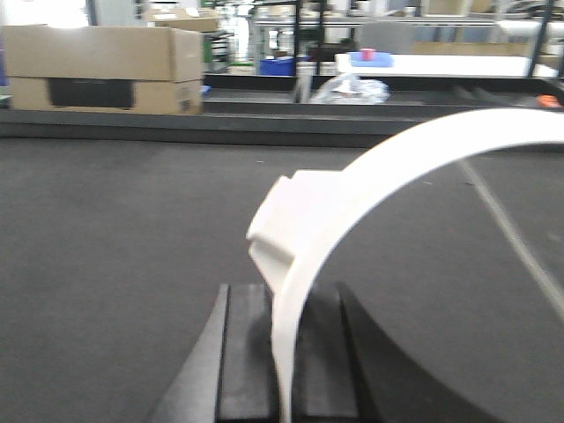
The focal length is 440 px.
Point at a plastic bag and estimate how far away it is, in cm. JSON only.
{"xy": [345, 88], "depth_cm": 175.6}
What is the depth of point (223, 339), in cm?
8.9
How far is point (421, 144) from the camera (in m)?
0.096
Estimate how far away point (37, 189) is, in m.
0.918
